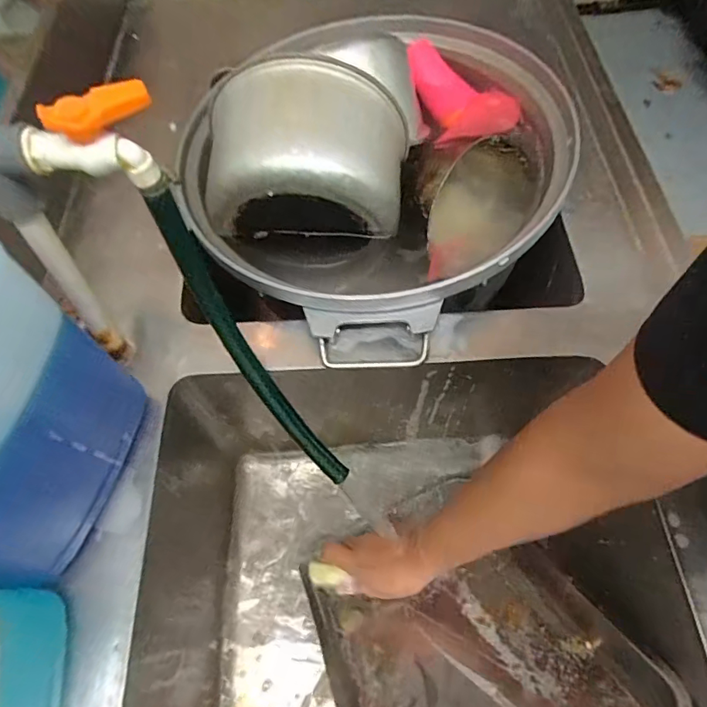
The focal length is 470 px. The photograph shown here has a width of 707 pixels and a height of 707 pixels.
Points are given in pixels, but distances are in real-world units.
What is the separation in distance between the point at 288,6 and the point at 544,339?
2.587ft

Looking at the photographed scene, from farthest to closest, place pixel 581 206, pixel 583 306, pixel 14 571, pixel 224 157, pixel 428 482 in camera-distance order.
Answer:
pixel 428 482 > pixel 581 206 > pixel 583 306 > pixel 224 157 > pixel 14 571

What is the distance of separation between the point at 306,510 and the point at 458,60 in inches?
26.79

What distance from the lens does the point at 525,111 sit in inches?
23.73

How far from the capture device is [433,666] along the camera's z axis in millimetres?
523

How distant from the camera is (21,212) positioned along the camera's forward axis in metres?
0.335

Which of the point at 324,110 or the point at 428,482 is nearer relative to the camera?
the point at 324,110

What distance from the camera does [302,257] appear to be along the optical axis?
563 mm

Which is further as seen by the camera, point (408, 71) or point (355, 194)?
point (408, 71)

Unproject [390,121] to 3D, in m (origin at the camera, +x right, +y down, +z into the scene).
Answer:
(0.040, -0.252, 0.508)

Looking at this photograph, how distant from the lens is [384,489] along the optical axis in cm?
69.0

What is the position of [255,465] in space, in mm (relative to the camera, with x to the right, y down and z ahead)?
(-153, 174, 729)

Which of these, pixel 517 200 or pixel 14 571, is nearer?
pixel 14 571

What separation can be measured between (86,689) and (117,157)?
0.393m

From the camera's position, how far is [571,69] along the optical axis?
677mm

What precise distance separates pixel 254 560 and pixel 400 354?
0.398m

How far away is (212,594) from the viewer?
0.630m

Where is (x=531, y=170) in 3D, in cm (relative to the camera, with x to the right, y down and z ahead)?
(22.4, -23.1, 58.9)

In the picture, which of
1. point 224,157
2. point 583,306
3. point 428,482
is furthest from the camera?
point 428,482

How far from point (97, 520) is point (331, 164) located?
0.386 meters

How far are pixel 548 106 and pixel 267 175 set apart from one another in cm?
37.6

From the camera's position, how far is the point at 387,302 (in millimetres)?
470

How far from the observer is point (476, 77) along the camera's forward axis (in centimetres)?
64.8
